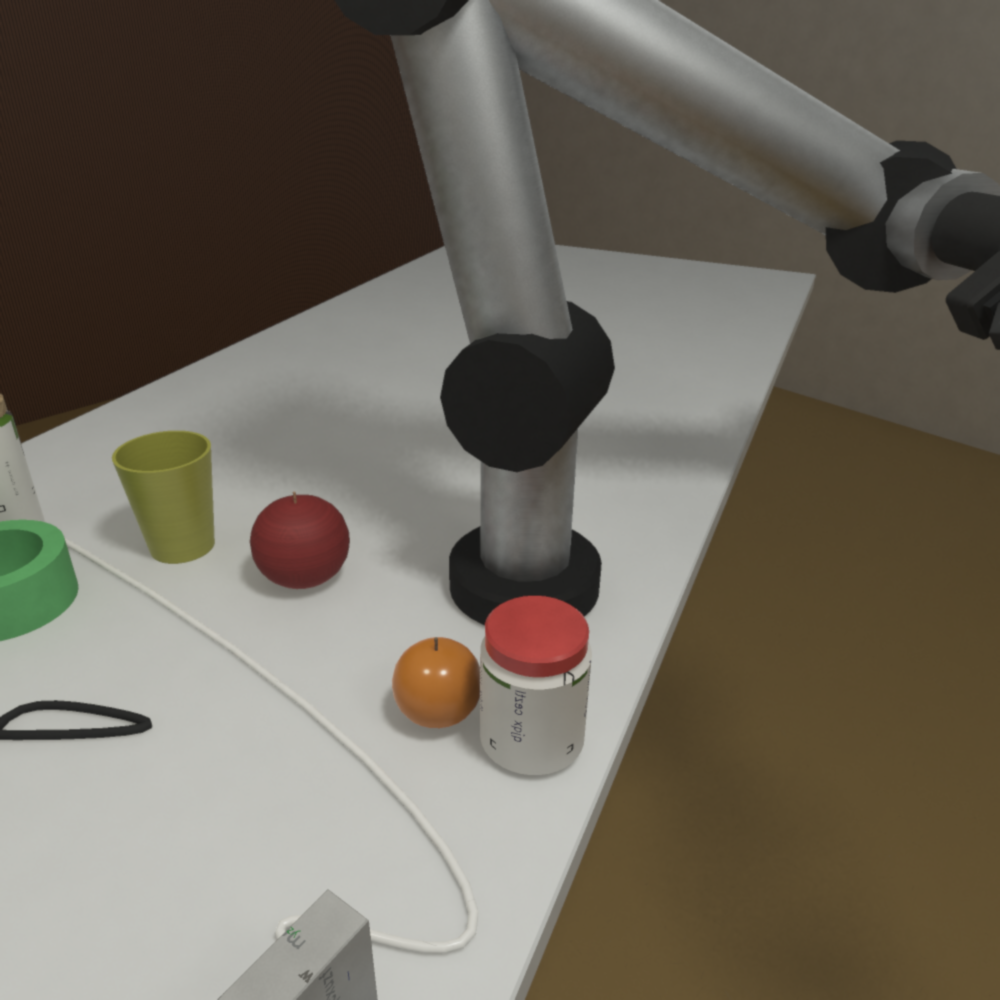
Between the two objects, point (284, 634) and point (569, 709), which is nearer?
point (569, 709)

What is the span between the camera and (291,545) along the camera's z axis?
26.31 inches

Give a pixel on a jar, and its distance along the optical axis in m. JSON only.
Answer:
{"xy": [534, 684], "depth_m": 0.498}

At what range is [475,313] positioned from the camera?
574mm

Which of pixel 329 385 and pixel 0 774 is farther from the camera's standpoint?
pixel 329 385

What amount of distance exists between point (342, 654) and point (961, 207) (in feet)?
1.811

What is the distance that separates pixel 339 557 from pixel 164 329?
2984 mm

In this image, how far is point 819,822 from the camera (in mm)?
1580

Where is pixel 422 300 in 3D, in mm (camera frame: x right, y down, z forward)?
(-135, -349, 1446)

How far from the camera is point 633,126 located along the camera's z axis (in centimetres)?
57.6

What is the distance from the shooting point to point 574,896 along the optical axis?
4.727 feet

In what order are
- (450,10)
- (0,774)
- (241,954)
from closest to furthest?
1. (241,954)
2. (450,10)
3. (0,774)

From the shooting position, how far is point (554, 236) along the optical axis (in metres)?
4.015

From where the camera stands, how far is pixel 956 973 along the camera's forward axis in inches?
52.45

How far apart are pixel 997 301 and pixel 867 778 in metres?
1.413

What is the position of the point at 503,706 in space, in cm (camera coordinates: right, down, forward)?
(0.2, 12.8, 51.3)

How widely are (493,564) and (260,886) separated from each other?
29.4 cm

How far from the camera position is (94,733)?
0.561 m
